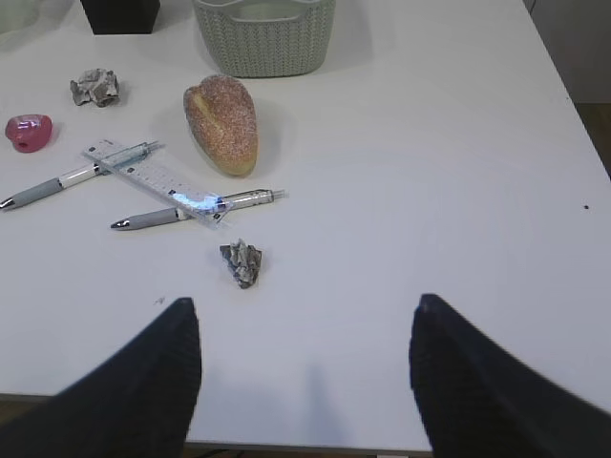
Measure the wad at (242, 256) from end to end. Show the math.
True span ≈ 3.4 cm
Edge pixels: (235, 243), (256, 281)
Span in the image = √((256 − 235)² + (281 − 243)²) = 43 px
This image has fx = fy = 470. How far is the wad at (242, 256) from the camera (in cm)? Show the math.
Depth = focal length × true span / span in the image = 470 × 3.4 / 43 = 37.2 cm
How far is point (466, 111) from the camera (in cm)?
49.2
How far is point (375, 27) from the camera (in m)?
0.592
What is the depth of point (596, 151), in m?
0.458
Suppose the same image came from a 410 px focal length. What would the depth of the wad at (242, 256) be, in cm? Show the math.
Depth = focal length × true span / span in the image = 410 × 3.4 / 43 = 32.4 cm
